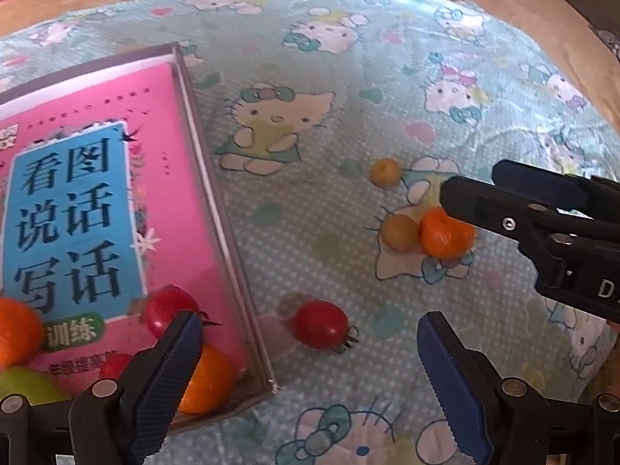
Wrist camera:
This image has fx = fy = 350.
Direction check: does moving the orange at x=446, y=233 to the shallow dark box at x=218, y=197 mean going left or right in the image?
left

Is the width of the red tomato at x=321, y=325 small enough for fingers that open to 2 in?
yes

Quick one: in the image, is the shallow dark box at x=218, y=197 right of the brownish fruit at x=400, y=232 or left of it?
left

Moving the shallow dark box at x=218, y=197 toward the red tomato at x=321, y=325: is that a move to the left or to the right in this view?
right

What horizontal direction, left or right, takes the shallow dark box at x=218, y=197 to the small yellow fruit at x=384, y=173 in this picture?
right

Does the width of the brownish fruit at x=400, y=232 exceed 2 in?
no

